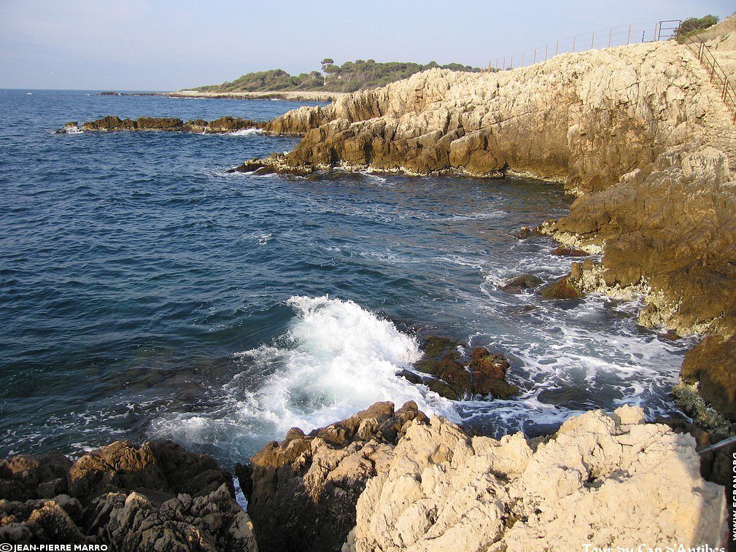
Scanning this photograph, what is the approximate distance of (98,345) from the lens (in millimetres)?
13828

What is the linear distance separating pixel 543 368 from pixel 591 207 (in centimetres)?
1091

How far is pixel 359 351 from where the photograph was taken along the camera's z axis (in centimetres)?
1345

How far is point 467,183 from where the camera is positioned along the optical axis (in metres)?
33.6

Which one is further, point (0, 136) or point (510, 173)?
point (0, 136)

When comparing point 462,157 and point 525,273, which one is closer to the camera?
point 525,273

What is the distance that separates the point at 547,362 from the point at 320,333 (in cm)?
652

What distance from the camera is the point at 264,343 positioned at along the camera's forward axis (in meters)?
14.2

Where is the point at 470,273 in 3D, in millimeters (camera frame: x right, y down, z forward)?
(4012, -117, 18918)

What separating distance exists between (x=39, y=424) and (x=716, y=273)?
18424 mm

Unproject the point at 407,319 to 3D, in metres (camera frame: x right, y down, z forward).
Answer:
(1.25, 1.39, 15.31)

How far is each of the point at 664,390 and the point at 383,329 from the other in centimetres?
736

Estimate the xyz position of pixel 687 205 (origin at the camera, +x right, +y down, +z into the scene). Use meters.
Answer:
(11.33, -2.48, 17.07)

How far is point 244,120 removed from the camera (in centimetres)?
6643

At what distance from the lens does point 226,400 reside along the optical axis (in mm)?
11459

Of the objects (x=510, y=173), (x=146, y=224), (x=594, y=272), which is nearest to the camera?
(x=594, y=272)

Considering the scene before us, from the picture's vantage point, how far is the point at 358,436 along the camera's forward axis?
808 cm

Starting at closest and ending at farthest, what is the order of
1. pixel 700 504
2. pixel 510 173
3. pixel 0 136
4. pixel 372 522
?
pixel 700 504
pixel 372 522
pixel 510 173
pixel 0 136

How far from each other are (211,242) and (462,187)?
17531mm

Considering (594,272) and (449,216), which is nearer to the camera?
(594,272)

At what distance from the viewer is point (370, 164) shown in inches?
1514

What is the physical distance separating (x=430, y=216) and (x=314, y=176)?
13.2 m

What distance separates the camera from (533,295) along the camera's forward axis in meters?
16.8
